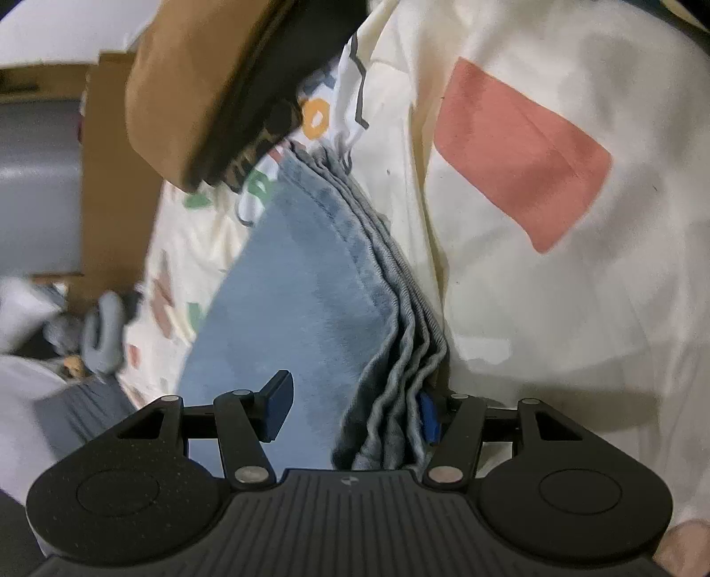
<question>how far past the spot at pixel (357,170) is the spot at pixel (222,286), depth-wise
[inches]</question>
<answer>Approximately 4.4 inches</answer>
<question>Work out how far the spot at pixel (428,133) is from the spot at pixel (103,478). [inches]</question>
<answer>Approximately 5.9 inches</answer>
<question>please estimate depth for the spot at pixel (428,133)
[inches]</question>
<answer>Approximately 4.7 inches</answer>
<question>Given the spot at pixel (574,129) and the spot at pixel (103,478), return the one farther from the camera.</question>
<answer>The spot at pixel (574,129)</answer>
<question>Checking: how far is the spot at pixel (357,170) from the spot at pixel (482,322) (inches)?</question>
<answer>Approximately 3.9 inches</answer>
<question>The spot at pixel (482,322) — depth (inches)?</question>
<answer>Approximately 4.7 inches</answer>
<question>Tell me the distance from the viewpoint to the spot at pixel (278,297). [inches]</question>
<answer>Approximately 8.4 inches</answer>
